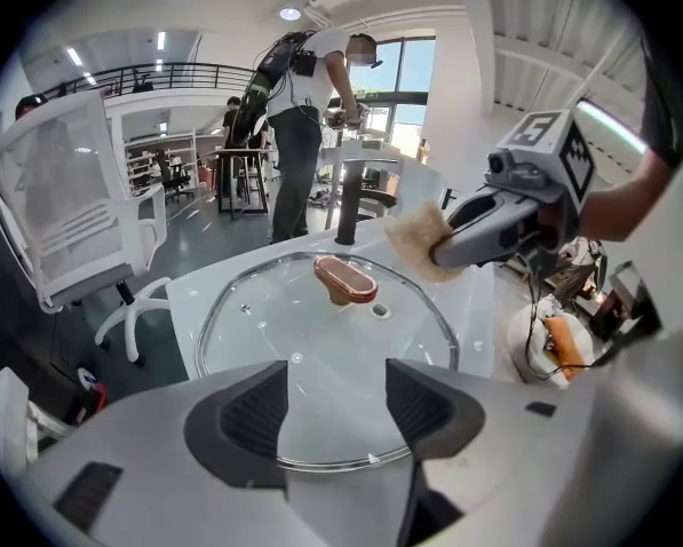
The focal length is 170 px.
Operator: If you measured straight from point (252, 268) to point (335, 345) with a ruler, what would you get in centimeters?
Robot: around 17.5 cm
Operator: how far behind point (479, 238), depth-wise, is point (356, 331) in centimeters?
Robot: around 8.7 cm
Operator: How much extra distance from the camera does point (252, 268) have compared with point (356, 301) in centimeters?
Robot: around 10.4 cm
Operator: Point (389, 117) and point (414, 383): which one is nearer to the camera?
Robot: point (414, 383)
